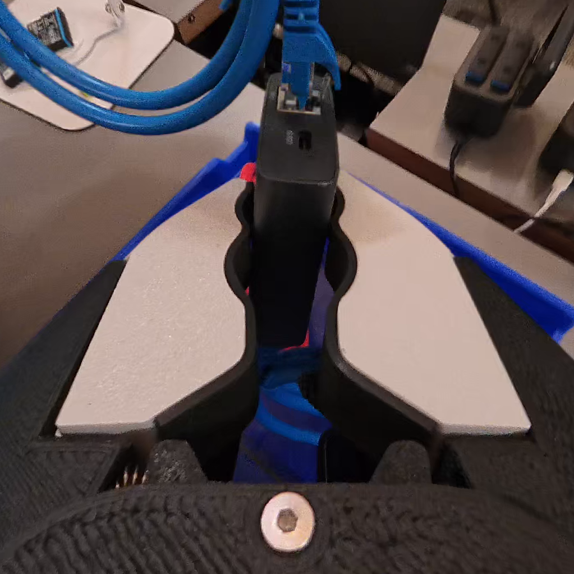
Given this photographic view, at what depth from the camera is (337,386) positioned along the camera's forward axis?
7.6 cm

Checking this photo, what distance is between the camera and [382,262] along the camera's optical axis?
0.09 metres

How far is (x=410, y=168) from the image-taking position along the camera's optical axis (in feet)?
1.29

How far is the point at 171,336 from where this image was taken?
3.15 inches

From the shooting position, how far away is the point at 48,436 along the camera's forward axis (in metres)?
0.07

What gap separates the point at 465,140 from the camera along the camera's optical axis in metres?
0.35

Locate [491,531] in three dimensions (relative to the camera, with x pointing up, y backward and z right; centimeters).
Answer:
(-2.5, -5.4, 2.2)

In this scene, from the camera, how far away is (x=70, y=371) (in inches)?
2.96

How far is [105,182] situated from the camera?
40.0 cm

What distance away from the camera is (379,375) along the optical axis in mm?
74
